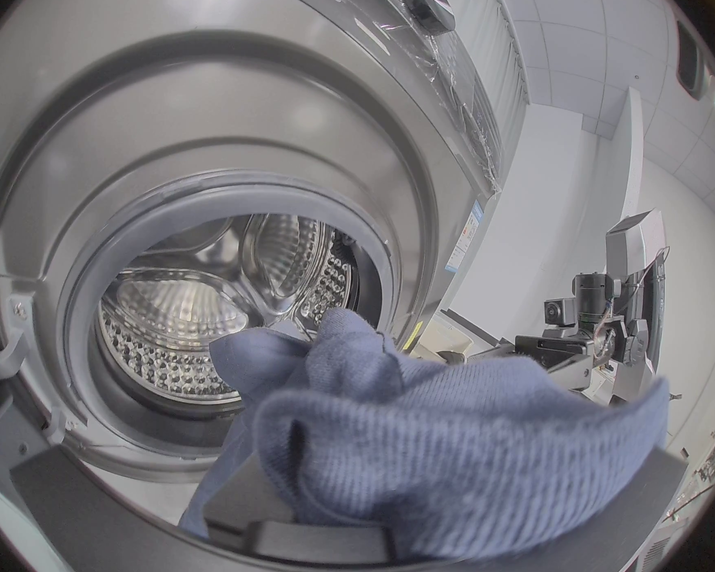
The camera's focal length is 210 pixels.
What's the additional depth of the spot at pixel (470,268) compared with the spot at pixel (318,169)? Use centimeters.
Looks like 207.1 cm.
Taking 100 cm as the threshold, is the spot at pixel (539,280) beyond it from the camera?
Yes.
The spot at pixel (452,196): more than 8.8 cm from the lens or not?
Yes.
